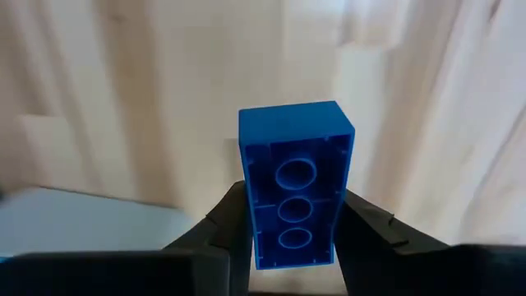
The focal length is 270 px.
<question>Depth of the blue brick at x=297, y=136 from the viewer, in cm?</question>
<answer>7 cm</answer>
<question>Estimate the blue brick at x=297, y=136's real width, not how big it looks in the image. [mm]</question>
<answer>30 mm</answer>
